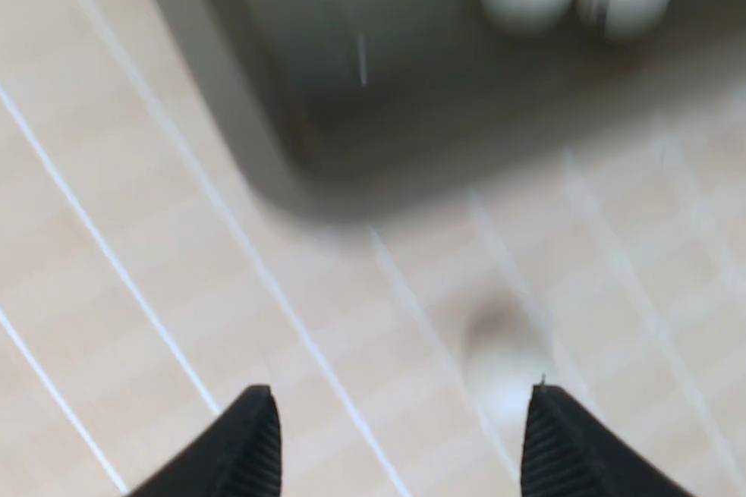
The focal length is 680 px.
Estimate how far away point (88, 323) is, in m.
0.274
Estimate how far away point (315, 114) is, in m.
0.287
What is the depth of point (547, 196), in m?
0.310
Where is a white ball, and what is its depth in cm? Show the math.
Pixel: (621, 7)
Edge pixels: (578, 11), (665, 11)
Span in pixels = 665 - 578 = 87 px
Physical span ≈ 3.8 cm
Depth = focal length × physical span / span in pixels = 680 × 3.8 / 87 = 29.7 cm
